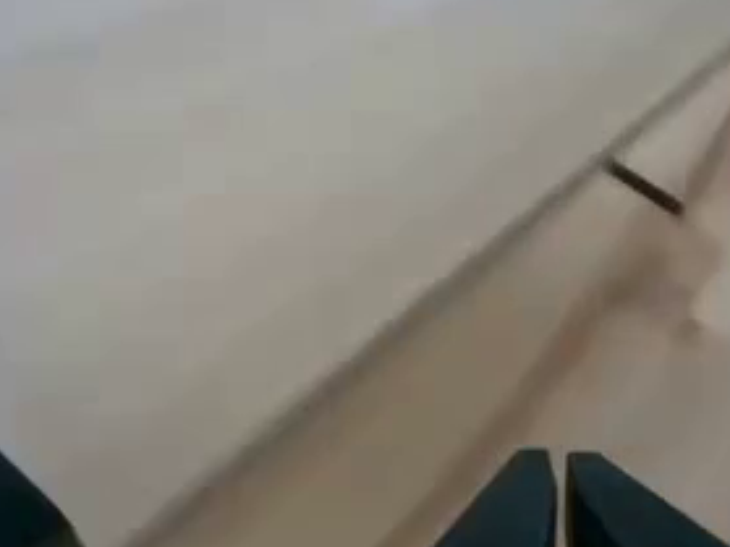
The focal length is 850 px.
camera to the spot at pixel (119,189) distance pls
[centimeters]
22.8 cm
Please report the distance between the lens and the spot at pixel (678,270). [centimeters]
44.1 cm
For this image, determine the depth of the spot at pixel (592,545). [centimeters]
8.2 cm
what is distance between the spot at pixel (592,545) and the spot at pixel (626,446)
[centimeters]
30.0 cm
